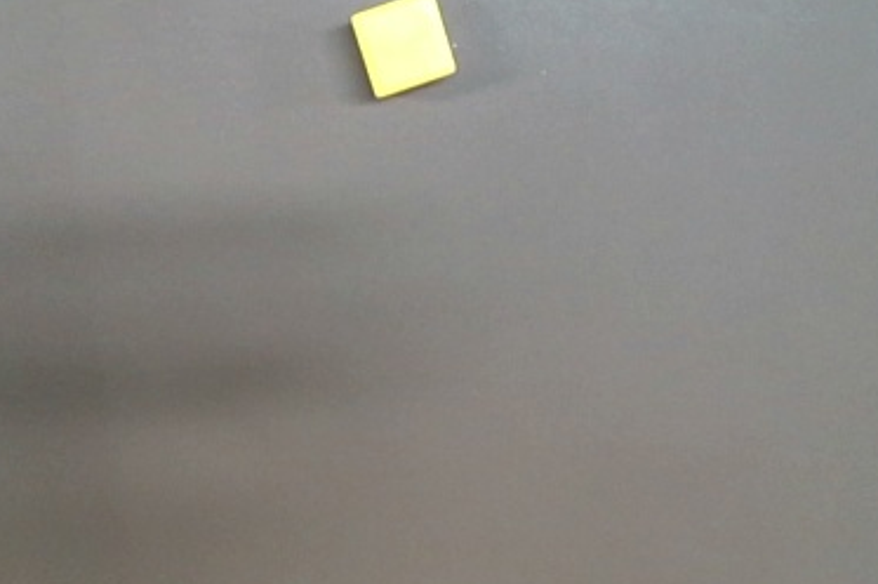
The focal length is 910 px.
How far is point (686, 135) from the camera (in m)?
0.580
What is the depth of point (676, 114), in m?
0.577
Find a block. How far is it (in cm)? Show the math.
Location: (403, 41)
Edge pixels: (389, 2), (418, 89)
Size in pixels = √((418 - 389)² + (89 - 2)²) = 92 px
True size ≈ 5.3 cm
Depth = focal length × true size / size in pixels = 910 × 5.3 / 92 = 52.4 cm
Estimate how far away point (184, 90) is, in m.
0.585
